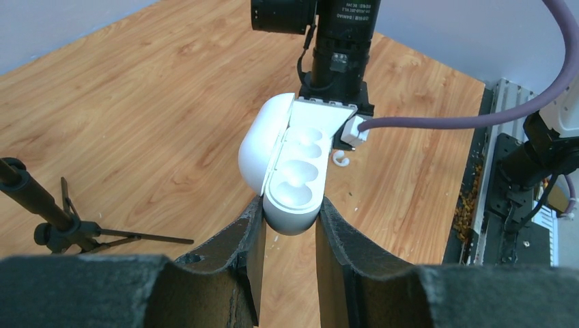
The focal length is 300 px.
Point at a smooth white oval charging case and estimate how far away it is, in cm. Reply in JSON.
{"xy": [284, 150], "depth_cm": 13.0}
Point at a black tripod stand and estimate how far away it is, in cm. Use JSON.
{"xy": [65, 231], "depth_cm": 27.4}
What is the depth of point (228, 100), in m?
0.51
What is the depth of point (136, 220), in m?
0.37
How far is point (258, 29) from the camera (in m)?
0.28
